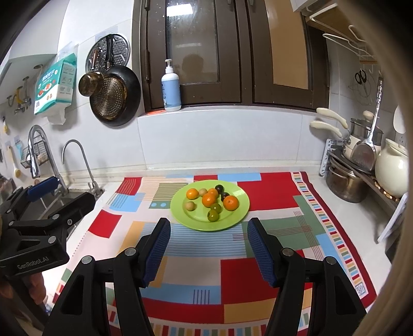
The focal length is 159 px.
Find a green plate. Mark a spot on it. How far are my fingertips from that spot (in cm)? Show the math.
Where the fingertips would meet: at (210, 221), depth ~ 12.9 cm
Green plate: at (240, 209), depth ~ 40.4 cm
Ahead = object depth - fingertip depth = 40.4 - 12.9 = 27.5 cm
Right of the fingertips ~ 8.1 cm
Down from the fingertips ~ 4.6 cm
Straight-line distance = sqrt(ahead**2 + right**2 + down**2) = sqrt(27.5**2 + 8.1**2 + 4.6**2) = 29.0 cm
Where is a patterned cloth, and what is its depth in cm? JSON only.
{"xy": [232, 279], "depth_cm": 25.3}
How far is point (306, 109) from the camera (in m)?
0.509
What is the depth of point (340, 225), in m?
0.318
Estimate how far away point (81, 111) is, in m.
0.451
